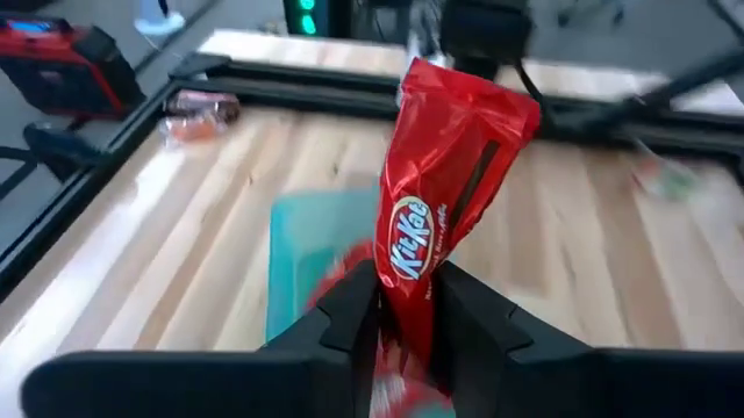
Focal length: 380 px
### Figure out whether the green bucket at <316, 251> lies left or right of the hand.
Left

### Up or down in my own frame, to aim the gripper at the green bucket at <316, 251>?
Down

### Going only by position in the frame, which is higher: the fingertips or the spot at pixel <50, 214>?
The spot at pixel <50, 214>

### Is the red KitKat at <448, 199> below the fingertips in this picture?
No

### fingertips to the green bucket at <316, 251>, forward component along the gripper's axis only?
20.9 centimetres

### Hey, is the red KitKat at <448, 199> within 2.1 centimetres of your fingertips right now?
No

